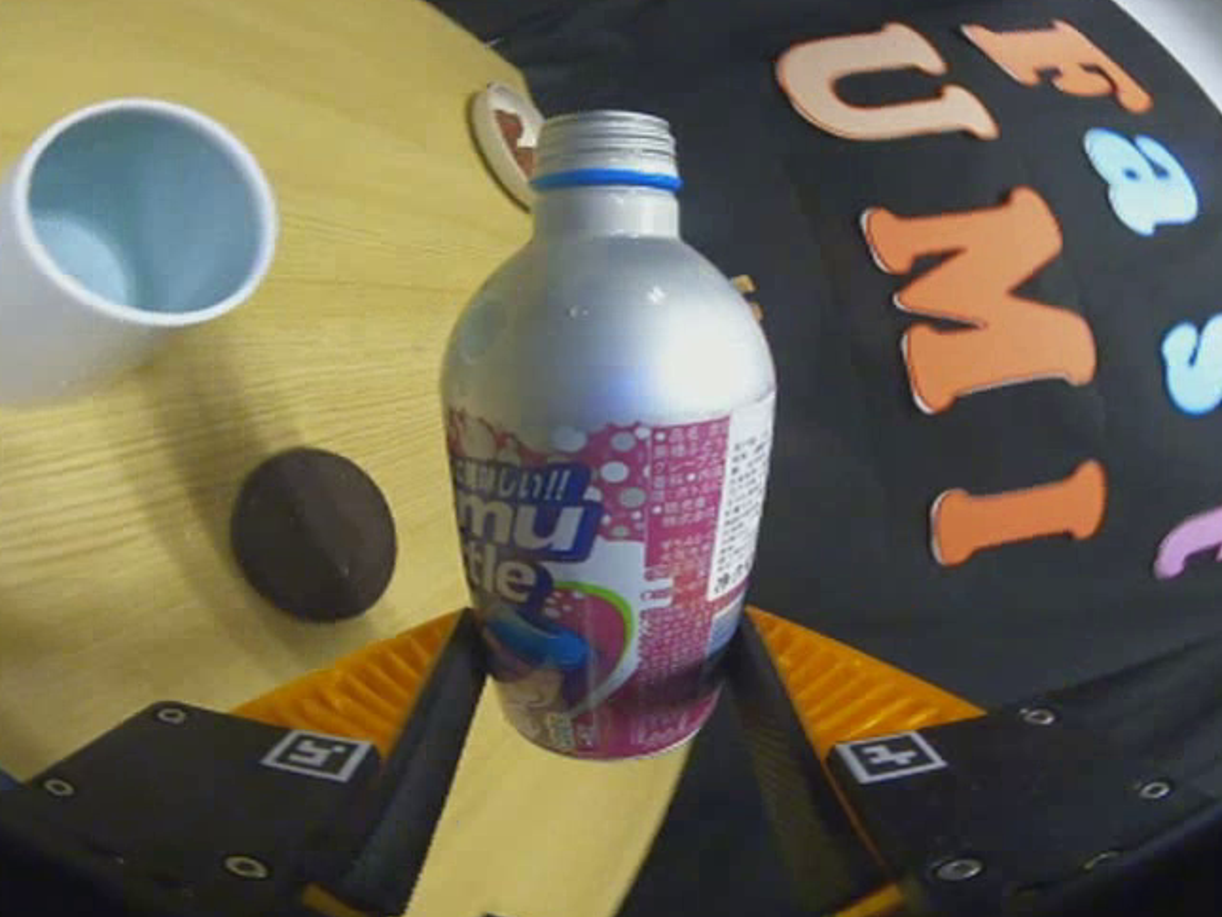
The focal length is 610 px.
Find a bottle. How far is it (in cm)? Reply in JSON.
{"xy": [607, 457], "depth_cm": 9.9}
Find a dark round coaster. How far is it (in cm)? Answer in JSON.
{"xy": [313, 533], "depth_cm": 26.3}
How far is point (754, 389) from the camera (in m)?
0.108
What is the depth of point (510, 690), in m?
0.127
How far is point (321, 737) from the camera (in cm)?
7.4
